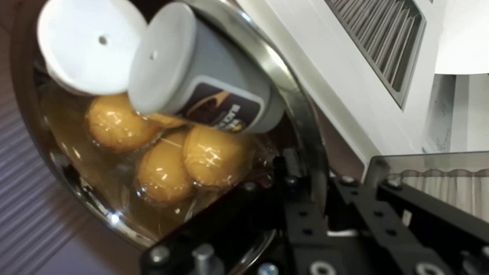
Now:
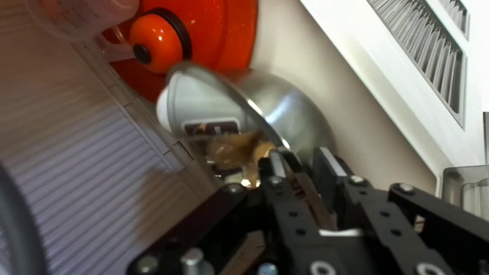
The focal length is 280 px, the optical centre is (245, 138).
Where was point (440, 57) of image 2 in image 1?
[394, 24]
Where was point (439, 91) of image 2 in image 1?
[382, 66]
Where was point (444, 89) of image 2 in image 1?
[390, 63]
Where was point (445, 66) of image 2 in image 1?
[398, 34]
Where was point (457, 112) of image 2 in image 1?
[398, 90]
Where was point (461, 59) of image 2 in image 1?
[419, 24]
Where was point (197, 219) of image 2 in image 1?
on the gripper
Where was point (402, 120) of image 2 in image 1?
[329, 106]
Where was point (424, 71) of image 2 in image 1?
[367, 44]
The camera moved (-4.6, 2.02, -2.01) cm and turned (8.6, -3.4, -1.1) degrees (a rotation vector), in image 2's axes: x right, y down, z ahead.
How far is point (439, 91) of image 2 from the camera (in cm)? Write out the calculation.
Match in image 1: (382, 66)
Lens distortion: small
With the camera's turn undone = (382, 66) rotated by (-8.6, 3.4, 1.1) degrees = (400, 111)
Shift in x = 400 - 439 = -39 px
Pixels from centre = 400 - 245 = 155 px
Depth = (focal length × move right - pixels from centre × move ahead) / shift = (280 × (-4.6) - 155 × (-2.01)) / (-39) = (-1288 - (-311.55)) / (-39) = -976.45 / (-39) = 25.0 cm
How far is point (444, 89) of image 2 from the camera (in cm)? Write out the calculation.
Match in image 1: (390, 63)
Lens distortion: small
With the camera's turn undone = (390, 63) rotated by (-8.6, 3.4, 1.1) degrees = (408, 108)
Shift in x = 408 - 444 = -36 px
Pixels from centre = 408 - 245 = 163 px
Depth = (focal length × move right - pixels from centre × move ahead) / shift = (280 × (-4.6) - 163 × (-2.01)) / (-36) = (-1288 - (-327.63)) / (-36) = -960.37 / (-36) = 26.7 cm
